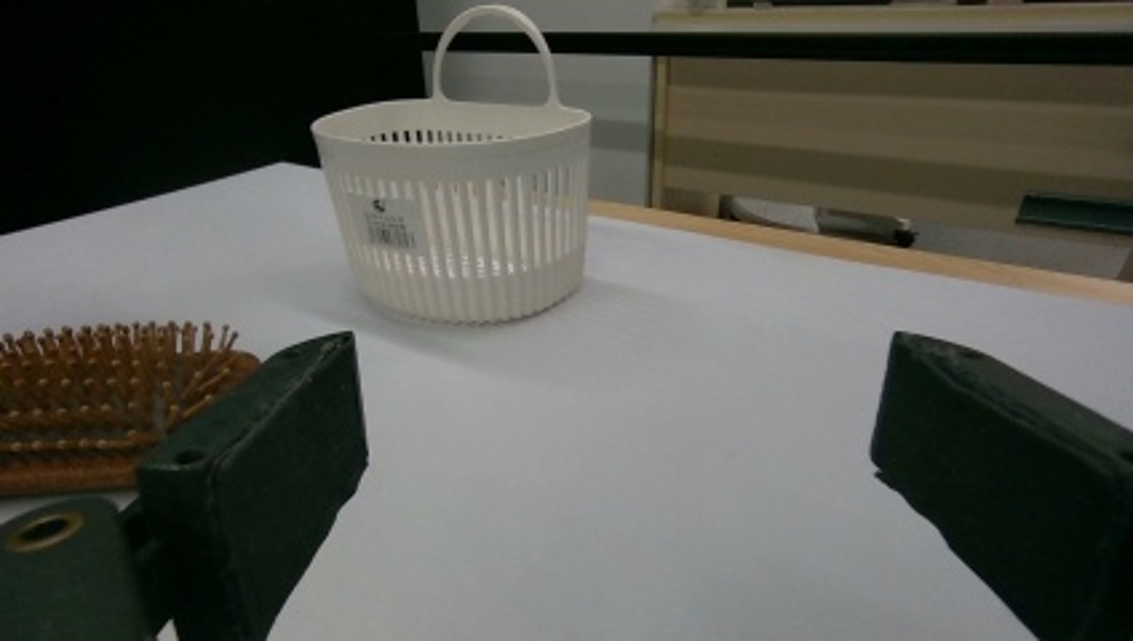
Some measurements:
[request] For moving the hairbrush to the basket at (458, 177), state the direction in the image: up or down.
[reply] Up.
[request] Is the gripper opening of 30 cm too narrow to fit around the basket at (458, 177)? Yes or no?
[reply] No.
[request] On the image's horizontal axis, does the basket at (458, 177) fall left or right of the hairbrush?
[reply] Right.
